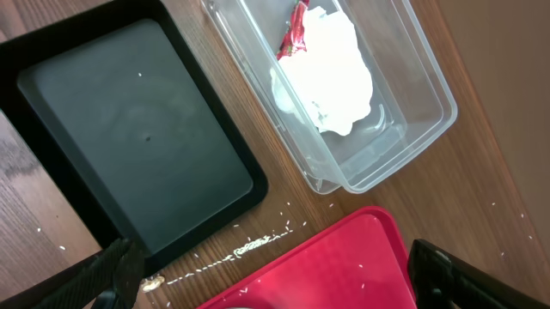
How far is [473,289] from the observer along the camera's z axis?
2.52 inches

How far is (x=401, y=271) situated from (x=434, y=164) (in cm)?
18.3

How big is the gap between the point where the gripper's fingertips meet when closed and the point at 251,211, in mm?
279

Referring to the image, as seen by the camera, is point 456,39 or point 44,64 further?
point 456,39

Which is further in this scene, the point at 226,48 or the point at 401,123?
the point at 401,123

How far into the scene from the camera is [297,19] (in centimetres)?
36.3

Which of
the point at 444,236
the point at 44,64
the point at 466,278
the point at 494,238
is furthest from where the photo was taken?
the point at 494,238

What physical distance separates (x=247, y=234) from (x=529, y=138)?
1.853 ft

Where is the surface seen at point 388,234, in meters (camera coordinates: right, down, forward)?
(0.174, 0.122, 0.427)

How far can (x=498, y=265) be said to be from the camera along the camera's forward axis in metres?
0.503

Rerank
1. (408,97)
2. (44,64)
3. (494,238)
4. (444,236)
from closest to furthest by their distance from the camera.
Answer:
(44,64)
(408,97)
(444,236)
(494,238)

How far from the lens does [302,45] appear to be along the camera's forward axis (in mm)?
363

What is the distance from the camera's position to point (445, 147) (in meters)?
0.470

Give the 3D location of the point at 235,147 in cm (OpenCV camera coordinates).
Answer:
(-5.1, -1.0, 36.1)

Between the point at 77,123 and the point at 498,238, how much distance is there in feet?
2.243

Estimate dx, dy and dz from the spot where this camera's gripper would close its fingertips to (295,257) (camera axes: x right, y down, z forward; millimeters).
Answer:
(28, 108, 289)

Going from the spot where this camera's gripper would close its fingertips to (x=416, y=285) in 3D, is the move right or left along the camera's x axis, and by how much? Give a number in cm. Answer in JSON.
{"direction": "right", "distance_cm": 4.7}

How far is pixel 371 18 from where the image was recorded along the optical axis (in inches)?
15.17

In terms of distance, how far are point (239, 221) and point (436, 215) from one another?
1.085 feet

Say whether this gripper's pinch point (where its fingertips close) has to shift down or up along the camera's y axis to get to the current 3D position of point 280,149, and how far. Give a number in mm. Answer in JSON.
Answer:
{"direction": "up", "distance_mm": 41}

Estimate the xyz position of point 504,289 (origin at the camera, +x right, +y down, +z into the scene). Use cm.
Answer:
(5.0, 3.0, 6.1)

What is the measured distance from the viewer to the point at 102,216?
31.4 centimetres

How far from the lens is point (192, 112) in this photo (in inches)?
13.66

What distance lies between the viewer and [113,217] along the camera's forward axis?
12.59 inches

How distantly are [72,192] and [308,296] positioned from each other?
0.322 metres

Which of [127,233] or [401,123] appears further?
[401,123]

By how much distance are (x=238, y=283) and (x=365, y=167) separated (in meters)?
0.238
